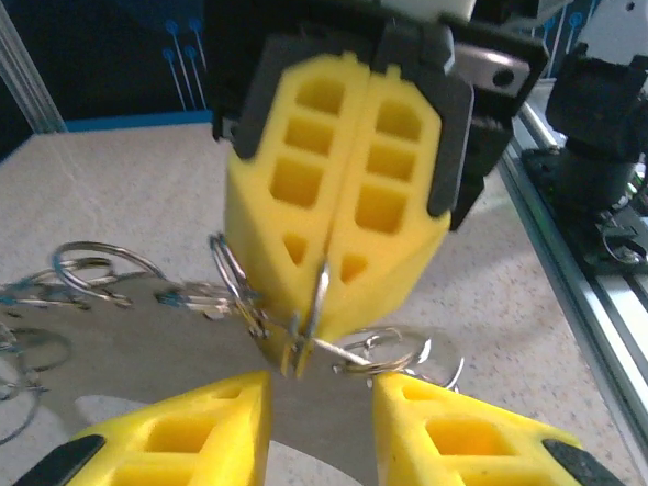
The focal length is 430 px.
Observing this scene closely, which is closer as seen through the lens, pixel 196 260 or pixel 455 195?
pixel 455 195

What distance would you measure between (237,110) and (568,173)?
0.368m

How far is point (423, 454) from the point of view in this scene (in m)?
0.061

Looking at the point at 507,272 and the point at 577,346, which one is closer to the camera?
the point at 577,346

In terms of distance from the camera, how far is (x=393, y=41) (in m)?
0.107

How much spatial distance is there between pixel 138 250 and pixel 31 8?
0.478m

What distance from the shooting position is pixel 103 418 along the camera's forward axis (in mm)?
309

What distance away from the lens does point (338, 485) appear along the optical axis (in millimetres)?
263

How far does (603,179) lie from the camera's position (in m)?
0.386

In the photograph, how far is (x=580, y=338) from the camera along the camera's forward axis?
32.5 cm

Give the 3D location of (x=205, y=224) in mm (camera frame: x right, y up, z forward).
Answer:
(-131, 21, 472)

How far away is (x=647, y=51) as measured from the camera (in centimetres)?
31.1

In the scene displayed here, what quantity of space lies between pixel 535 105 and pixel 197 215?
48.7 centimetres

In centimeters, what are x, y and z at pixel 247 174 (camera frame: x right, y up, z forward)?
(-1.6, 1.4, 8.9)

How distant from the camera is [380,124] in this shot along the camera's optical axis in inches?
4.07

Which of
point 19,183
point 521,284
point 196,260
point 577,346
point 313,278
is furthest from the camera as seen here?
point 19,183

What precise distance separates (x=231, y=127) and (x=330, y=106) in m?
0.065

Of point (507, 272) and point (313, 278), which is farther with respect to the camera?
point (507, 272)

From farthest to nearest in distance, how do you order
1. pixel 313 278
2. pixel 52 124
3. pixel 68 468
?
pixel 52 124 > pixel 313 278 > pixel 68 468

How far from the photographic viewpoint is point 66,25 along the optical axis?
644mm

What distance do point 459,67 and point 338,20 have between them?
4.0 cm

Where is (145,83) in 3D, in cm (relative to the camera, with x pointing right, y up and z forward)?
(-29.9, 26.7, 70.3)

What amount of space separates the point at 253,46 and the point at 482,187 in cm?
8.8
